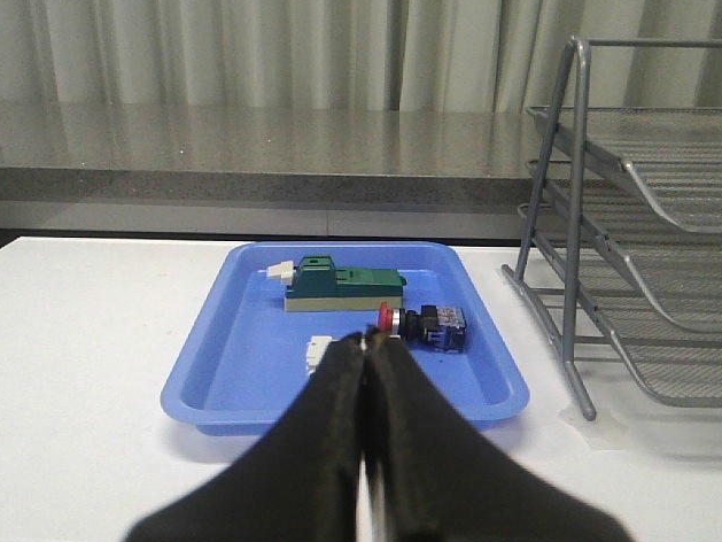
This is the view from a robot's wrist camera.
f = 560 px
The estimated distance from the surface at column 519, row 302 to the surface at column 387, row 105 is 0.774 m.
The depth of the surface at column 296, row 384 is 0.467 m.
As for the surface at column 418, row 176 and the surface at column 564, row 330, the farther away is the surface at column 418, row 176.
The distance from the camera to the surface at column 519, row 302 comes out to 0.606 m.
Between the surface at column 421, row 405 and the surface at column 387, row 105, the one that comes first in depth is the surface at column 421, row 405.
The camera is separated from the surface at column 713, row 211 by 0.385 m.
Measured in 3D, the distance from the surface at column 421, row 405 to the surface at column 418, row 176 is 0.650 m.
